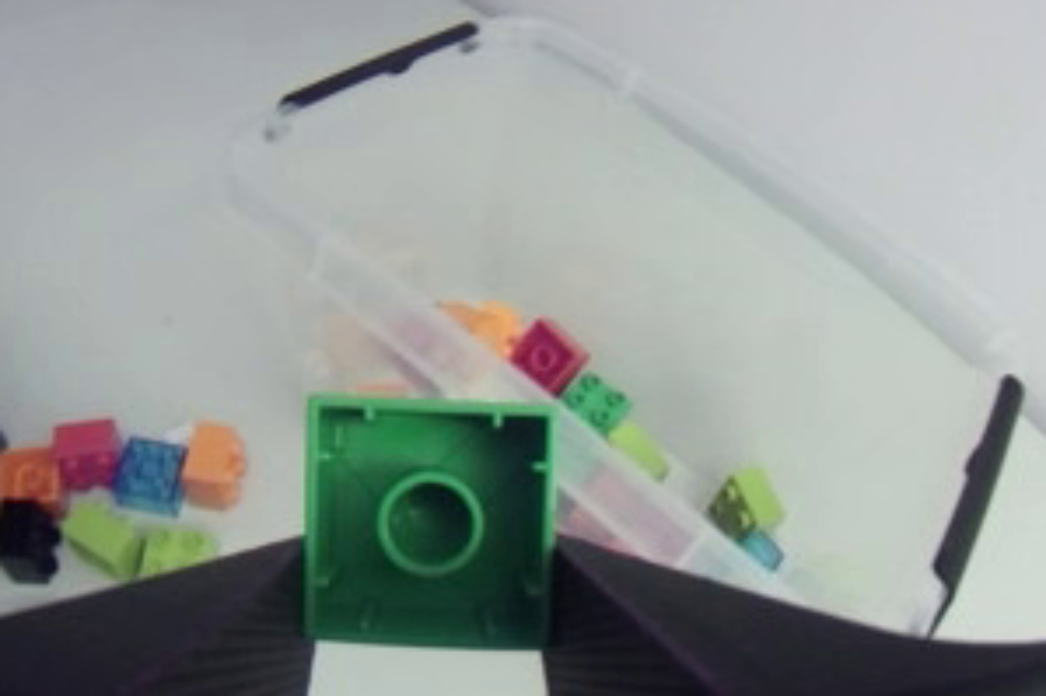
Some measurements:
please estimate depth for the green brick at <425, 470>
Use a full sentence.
The green brick at <425, 470> is at a depth of 9.9 cm.
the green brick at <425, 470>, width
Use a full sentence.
The breadth of the green brick at <425, 470> is about 3.1 cm.
